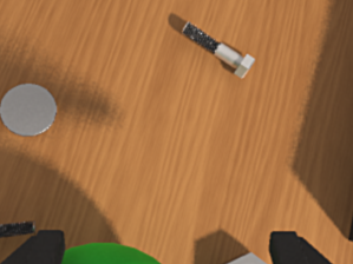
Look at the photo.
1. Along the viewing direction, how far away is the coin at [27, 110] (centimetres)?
18.1 cm.
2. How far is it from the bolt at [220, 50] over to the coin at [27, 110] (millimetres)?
79 mm.
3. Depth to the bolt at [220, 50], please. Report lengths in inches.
7.7 in.
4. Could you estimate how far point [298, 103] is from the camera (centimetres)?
20.4 cm.
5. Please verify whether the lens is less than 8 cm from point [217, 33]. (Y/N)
N.
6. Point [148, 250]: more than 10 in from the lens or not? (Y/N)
N.
